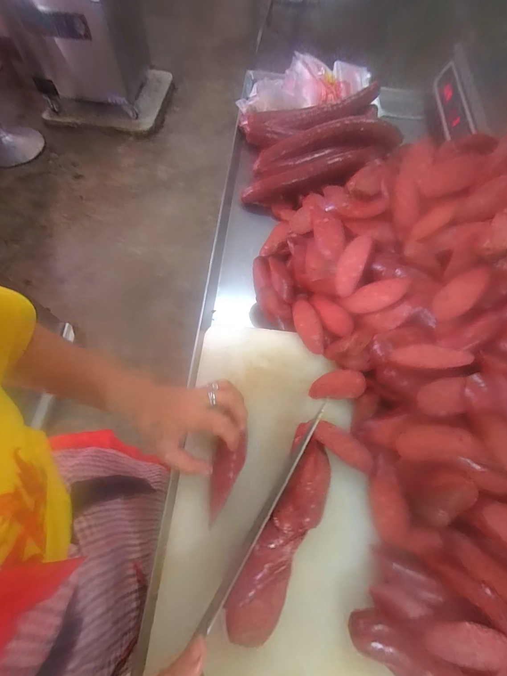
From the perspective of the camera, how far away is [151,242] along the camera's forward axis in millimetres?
1480

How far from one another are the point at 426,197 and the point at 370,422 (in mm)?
312

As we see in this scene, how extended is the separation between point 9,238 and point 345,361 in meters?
1.88

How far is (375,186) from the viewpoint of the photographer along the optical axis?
0.41 m

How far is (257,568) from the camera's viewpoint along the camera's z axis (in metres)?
0.28

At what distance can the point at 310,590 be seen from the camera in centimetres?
30.0

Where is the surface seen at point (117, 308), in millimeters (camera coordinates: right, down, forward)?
(-655, -143, 1379)

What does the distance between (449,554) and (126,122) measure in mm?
2199

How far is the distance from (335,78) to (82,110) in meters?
1.59

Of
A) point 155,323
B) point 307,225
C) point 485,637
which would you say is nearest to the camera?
point 485,637

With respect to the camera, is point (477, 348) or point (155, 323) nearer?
point (477, 348)

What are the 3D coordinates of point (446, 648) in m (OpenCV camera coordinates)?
(0.181, 0.291, 0.268)

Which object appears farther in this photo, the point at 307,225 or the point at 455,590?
the point at 307,225

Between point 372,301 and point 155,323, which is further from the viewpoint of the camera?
point 155,323

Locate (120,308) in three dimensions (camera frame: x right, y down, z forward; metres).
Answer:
(-0.640, -0.143, 1.374)

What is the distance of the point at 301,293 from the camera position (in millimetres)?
440

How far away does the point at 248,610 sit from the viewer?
0.27 meters

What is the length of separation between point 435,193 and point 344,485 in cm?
39.8

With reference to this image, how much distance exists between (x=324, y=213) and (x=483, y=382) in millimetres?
303

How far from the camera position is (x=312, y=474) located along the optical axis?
0.30 meters

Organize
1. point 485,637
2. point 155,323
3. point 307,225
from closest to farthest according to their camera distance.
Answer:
point 485,637 → point 307,225 → point 155,323

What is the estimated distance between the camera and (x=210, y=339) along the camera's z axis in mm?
405

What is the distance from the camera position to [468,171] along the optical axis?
1.248ft
